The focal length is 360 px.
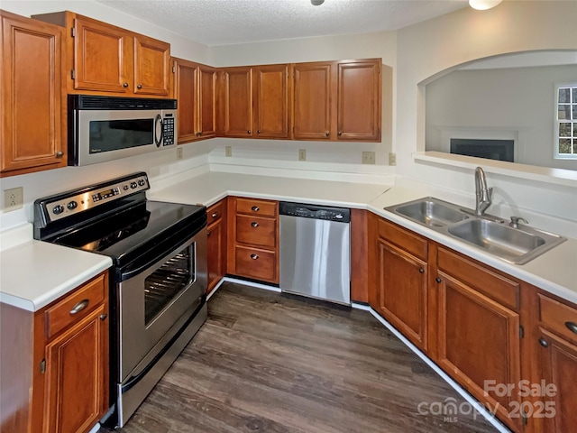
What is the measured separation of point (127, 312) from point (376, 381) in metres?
1.51

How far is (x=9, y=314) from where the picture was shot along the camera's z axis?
144cm

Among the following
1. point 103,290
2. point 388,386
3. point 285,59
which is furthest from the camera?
point 285,59

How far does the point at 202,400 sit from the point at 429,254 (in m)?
1.59

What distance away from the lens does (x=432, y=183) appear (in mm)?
2957

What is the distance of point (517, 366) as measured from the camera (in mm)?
1682

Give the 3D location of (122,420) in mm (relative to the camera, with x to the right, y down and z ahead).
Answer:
(-862, 1058, 1842)

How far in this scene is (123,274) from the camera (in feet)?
5.88

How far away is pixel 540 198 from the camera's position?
2125 millimetres

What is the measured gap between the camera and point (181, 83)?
9.61 feet

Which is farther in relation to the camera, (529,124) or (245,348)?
(529,124)

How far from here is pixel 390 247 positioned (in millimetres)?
2566

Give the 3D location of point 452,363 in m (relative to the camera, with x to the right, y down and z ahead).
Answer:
(0.97, 0.87, 2.10)

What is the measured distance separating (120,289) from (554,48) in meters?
2.73

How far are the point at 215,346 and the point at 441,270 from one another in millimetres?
1600

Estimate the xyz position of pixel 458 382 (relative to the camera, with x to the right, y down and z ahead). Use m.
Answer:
(0.99, 0.96, 2.07)

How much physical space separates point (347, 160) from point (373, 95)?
2.43 feet

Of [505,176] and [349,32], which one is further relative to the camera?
[349,32]

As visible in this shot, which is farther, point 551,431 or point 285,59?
point 285,59

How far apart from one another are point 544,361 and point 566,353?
0.14m

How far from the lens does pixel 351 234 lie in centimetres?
292

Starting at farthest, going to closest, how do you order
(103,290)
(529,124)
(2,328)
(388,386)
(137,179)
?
(529,124) > (137,179) > (388,386) > (103,290) > (2,328)

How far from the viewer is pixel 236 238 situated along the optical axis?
3340 millimetres
